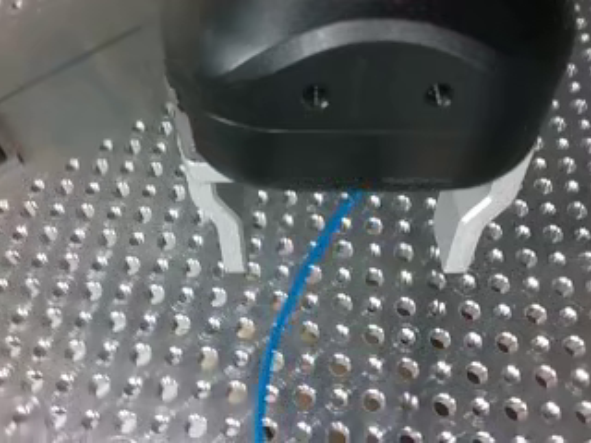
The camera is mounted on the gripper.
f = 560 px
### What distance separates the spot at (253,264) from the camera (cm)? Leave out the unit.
26.0

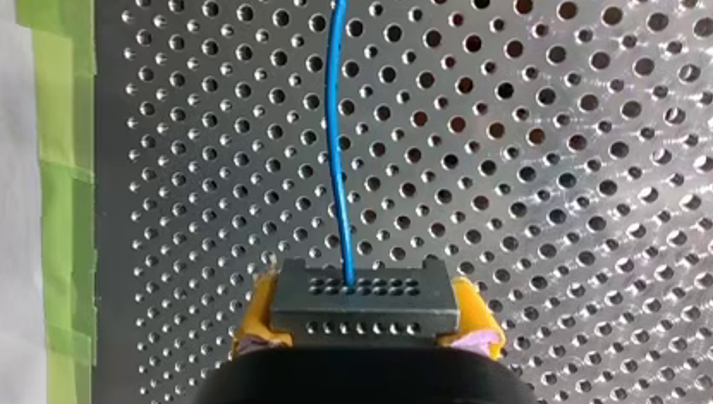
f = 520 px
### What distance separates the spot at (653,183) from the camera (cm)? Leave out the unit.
26.1

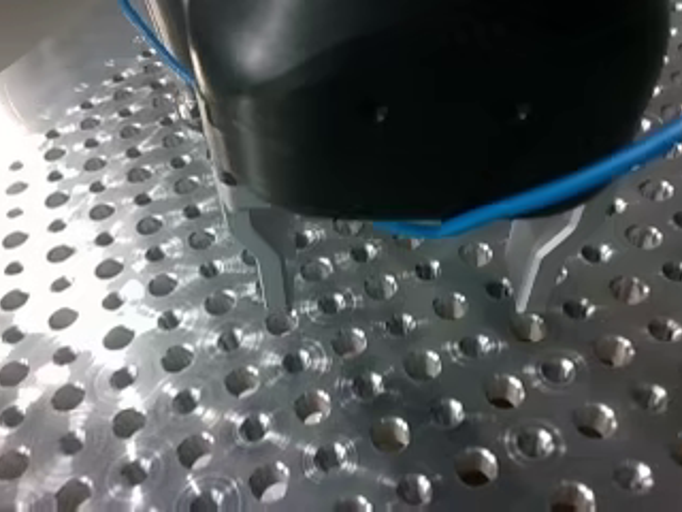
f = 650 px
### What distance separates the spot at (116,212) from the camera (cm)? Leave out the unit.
21.5

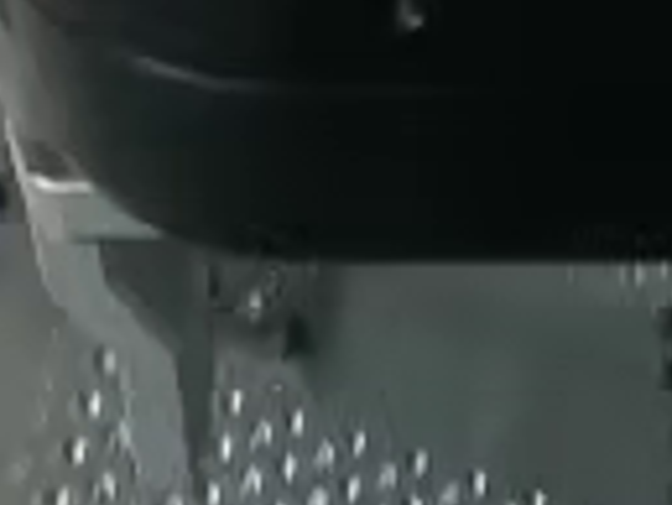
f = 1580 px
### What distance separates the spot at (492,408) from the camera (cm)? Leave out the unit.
51.6

